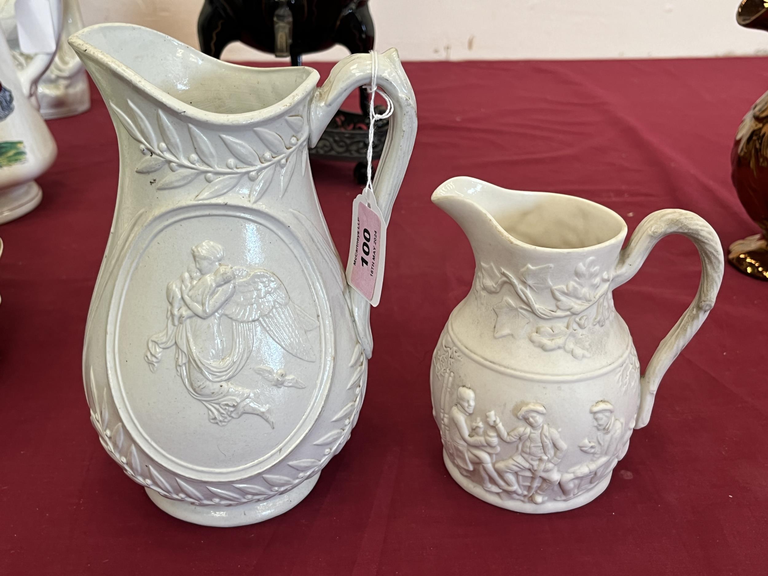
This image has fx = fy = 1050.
### Kindly provide the distance between the auction tag at (366,248) and the white string tie at (373,120).
5.9 cm

### Can you tell whether the jug handle at (392,147) is broader than 2 cm?
yes

### How long is the jug handle at (392,147) in reality?
13.6 cm

### What is the longest dimension of the auction tag at (366,248)?
5.5 cm

